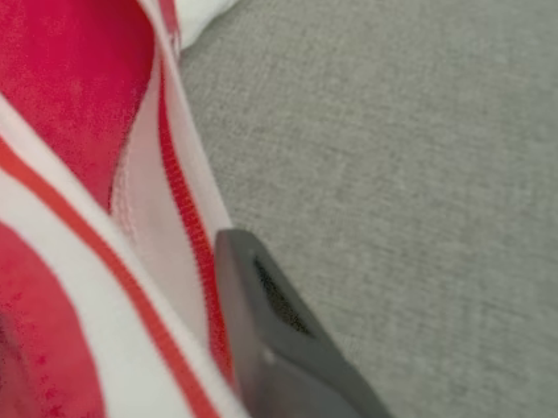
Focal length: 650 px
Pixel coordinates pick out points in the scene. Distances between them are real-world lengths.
1. How far is the point at column 393, row 303 located from the point at column 533, row 317? A rough figure will do.
3 centimetres.
2. The point at column 383, row 307 — depth?
[A] 13 centimetres
[B] 9 centimetres
[A]
3. How much distance separates the camera from the point at column 533, row 317?
[A] 6 centimetres
[B] 30 centimetres
[C] 14 centimetres
[C]
4. Say how far the point at column 401, row 298 is from the point at column 354, row 296. A rough figure will do.
1 centimetre.
5. What distance is there between the point at column 437, row 216 and the point at column 383, row 307? A rough figure will do.
3 centimetres.
6. distance from camera to the point at column 393, row 303?
[A] 13 centimetres
[B] 8 centimetres
[A]
7. Give me the depth of the point at column 437, row 216.
[A] 64 centimetres
[B] 31 centimetres
[C] 7 centimetres
[D] 15 centimetres
[D]
